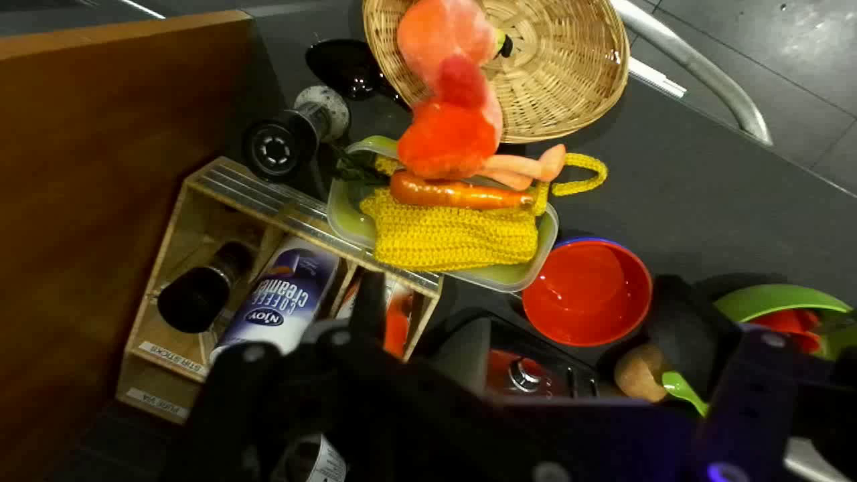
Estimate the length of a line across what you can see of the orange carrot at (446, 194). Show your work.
Physical size ≈ 12.1 cm
Opposite edges: (390, 184), (512, 207)
Size in pixels = √((512 - 390)² + (207 - 184)²) = 124 px
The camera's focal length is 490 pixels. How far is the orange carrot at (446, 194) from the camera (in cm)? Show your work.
Distance = focal length × physical size / size in pixels = 490 × 12.1 / 124 = 47.8 cm
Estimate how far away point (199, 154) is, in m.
0.535
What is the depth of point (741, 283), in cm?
57.4
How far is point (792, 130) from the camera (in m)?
1.293
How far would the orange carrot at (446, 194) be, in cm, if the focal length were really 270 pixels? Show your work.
Distance = focal length × physical size / size in pixels = 270 × 12.1 / 124 = 26.3 cm
